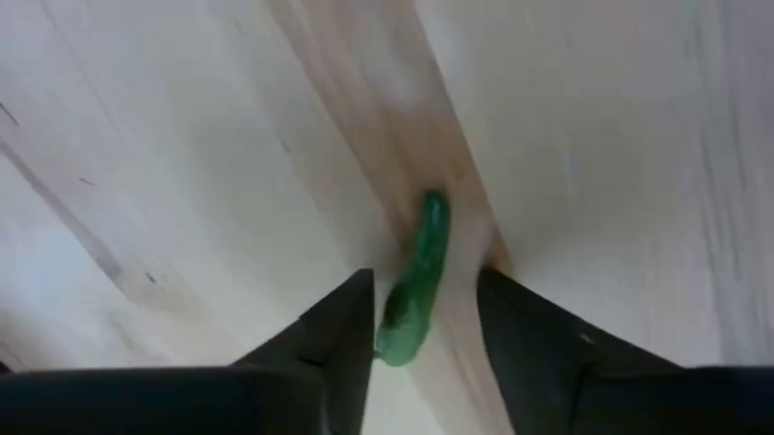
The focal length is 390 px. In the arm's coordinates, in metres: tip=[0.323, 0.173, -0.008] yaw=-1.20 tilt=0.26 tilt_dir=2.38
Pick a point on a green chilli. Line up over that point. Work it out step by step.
Green chilli: at (415, 290)
Spot straight below the gripper: (427, 289)
Error right in the image ~ -0.001 m
Error up in the image ~ 0.009 m
Image right, in the arm's axes = (cos(yaw), sin(yaw)) = (cos(-1.20), sin(-1.20)) = (0.362, -0.932)
Image up, in the arm's axes = (-sin(yaw), cos(yaw)) = (0.932, 0.362)
Move = error right * image right + error up * image up = -0.001 * (0.362, -0.932) + 0.009 * (0.932, 0.362) = (0.008, 0.004) m
Goal = tip + move = (0.323, 0.173) + (0.008, 0.004) = (0.331, 0.177) m
Distance to move = sqrt(0.008**2 + 0.004**2) = 0.009 m
Lined up already (within 0.02 m)? 0.009 < 0.02, so yes
